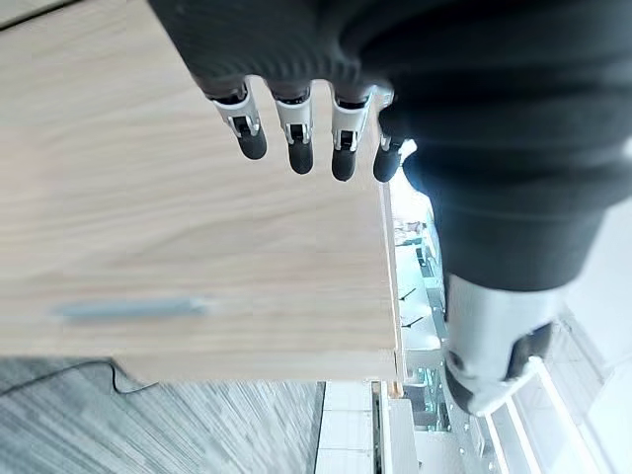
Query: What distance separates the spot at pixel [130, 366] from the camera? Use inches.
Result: 35.1 in
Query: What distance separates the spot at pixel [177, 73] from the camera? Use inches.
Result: 9.4 in
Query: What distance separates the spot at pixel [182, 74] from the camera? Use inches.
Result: 9.4 in
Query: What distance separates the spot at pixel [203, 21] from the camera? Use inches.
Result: 2.8 in
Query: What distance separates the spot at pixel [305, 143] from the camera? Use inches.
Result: 6.8 in
